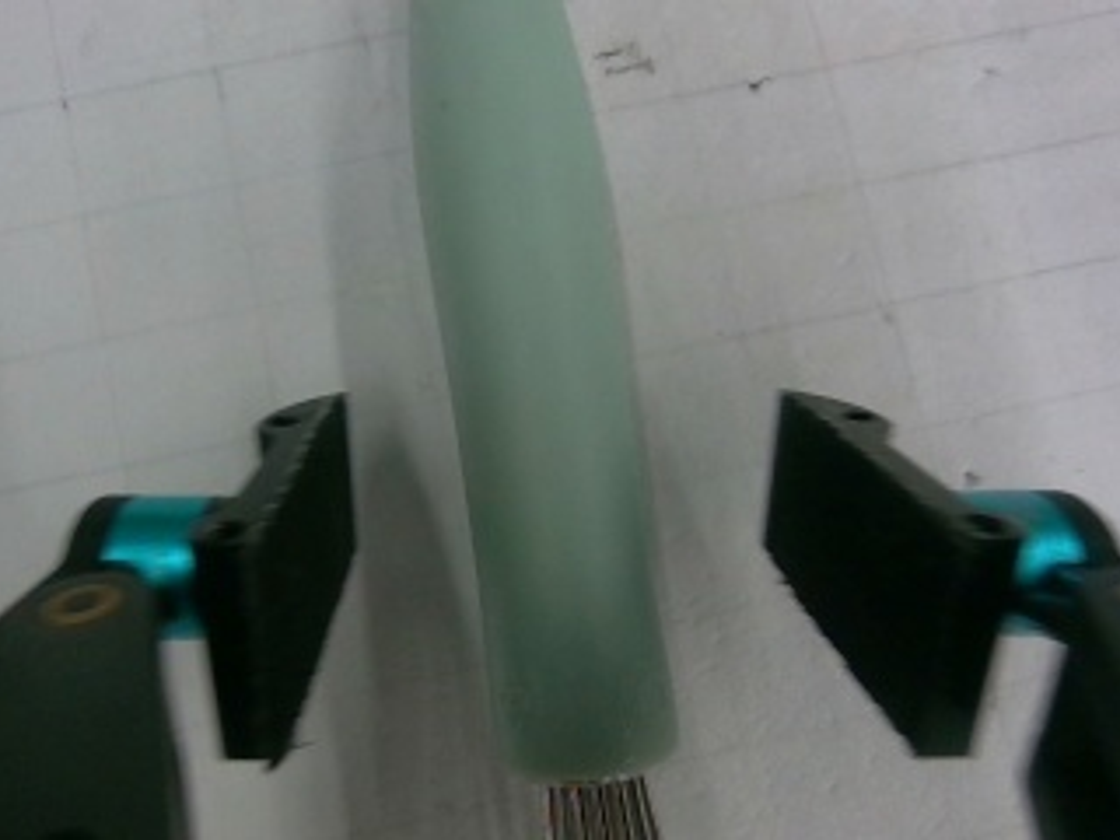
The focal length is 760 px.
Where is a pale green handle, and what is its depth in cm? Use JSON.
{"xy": [512, 173], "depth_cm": 9.2}
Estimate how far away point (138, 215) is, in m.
0.115
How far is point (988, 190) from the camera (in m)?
0.117
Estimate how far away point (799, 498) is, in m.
0.086
